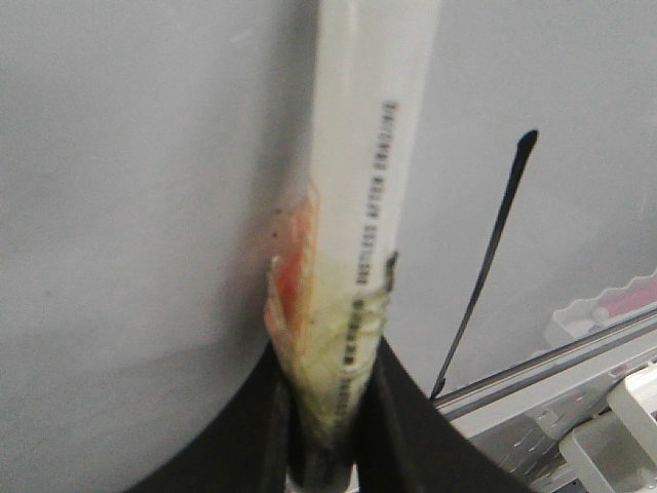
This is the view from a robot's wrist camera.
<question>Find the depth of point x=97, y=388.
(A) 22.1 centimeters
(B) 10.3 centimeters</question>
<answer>(B) 10.3 centimeters</answer>
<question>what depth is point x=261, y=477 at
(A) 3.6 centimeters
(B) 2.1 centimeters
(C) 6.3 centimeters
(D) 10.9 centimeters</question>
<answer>(C) 6.3 centimeters</answer>
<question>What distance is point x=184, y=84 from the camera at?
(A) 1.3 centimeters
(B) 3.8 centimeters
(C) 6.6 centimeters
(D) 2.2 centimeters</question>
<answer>(C) 6.6 centimeters</answer>
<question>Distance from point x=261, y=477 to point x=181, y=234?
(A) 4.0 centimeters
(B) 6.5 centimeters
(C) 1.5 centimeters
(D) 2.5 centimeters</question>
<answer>(A) 4.0 centimeters</answer>
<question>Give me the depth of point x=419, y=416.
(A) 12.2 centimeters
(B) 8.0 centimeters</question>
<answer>(B) 8.0 centimeters</answer>
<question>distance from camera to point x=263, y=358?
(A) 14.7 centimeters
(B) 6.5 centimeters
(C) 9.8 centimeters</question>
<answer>(C) 9.8 centimeters</answer>
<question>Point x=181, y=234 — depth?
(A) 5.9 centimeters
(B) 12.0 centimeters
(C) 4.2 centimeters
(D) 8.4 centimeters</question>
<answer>(D) 8.4 centimeters</answer>
